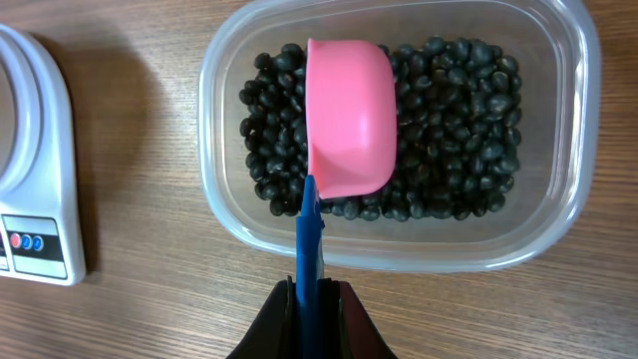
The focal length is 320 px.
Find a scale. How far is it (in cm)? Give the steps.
Position in the image: (41, 243)
Edges: (42, 47), (42, 281)
Span in pixels = 281 - 47 = 234 px
Actual span ≈ 19.9 cm
Distance from the camera = focal length * actual span / span in pixels = 320 * 19.9 / 234 = 27.2 cm
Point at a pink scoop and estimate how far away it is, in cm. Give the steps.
Position in the image: (351, 106)
Edges: (307, 118), (395, 118)
Span in pixels = 395 - 307 = 88 px
Actual span ≈ 3.7 cm
Distance from the camera = focal length * actual span / span in pixels = 320 * 3.7 / 88 = 13.5 cm
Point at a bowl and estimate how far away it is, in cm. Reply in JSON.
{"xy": [541, 30], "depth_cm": 16.3}
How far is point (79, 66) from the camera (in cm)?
26.9
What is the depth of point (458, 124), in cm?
16.2
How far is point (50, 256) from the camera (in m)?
0.271
